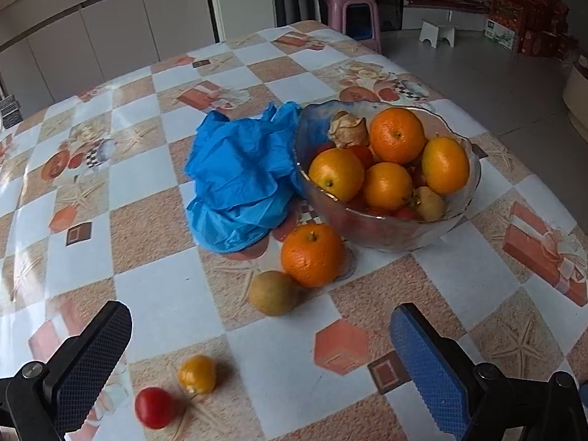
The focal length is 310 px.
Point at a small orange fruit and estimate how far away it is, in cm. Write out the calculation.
Pixel: (311, 257)
Opposite edges: (291, 232), (335, 277)
Size in pixels = sqrt((335 - 291)**2 + (277 - 232)**2) = 63 px
Real size ~ 3.5 cm
Distance = focal length * real size / size in pixels = 310 * 3.5 / 63 = 17.2 cm
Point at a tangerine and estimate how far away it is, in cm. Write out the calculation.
Pixel: (336, 171)
Opposite edges: (316, 156), (361, 186)
Size in pixels = sqrt((361 - 316)**2 + (186 - 156)**2) = 54 px
Real size ~ 3.1 cm
Distance = focal length * real size / size in pixels = 310 * 3.1 / 54 = 17.8 cm
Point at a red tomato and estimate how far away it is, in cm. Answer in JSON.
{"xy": [154, 403], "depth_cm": 12.7}
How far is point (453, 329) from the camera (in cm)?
14.9
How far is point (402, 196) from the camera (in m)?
0.18
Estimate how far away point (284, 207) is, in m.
0.21
